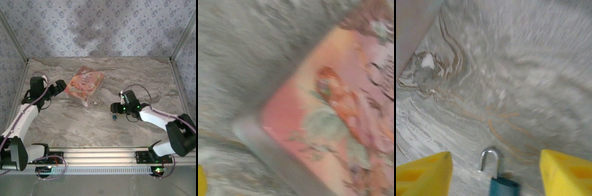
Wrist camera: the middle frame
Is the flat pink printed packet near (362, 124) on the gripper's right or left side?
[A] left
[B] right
B
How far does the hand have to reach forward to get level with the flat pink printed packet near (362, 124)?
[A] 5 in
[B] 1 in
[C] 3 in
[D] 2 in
A
